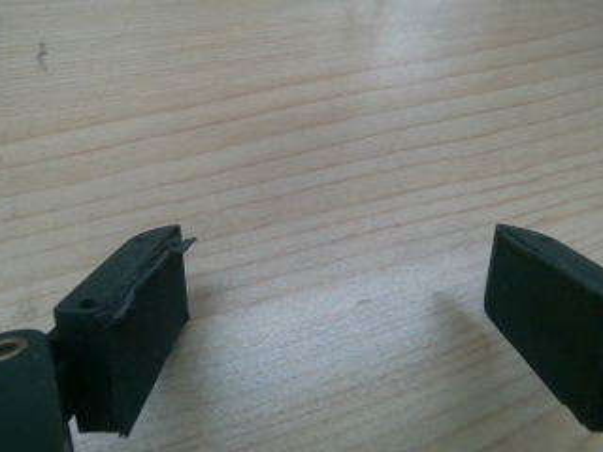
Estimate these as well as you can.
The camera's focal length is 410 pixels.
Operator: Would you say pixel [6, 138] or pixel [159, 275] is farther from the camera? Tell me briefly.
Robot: Pixel [6, 138] is further away.
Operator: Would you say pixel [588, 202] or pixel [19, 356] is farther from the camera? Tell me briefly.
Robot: Pixel [588, 202] is further away.
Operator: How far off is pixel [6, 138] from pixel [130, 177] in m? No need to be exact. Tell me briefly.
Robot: It's about 0.05m.
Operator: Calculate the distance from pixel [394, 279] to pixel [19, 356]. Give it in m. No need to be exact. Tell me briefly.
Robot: Roughly 0.09m.
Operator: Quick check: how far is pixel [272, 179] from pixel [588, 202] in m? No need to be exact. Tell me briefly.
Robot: Close to 0.10m.
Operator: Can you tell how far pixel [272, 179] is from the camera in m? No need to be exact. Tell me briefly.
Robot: Around 0.13m.
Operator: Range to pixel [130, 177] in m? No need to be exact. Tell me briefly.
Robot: About 0.13m from the camera.
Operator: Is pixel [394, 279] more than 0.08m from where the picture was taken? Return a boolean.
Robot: True
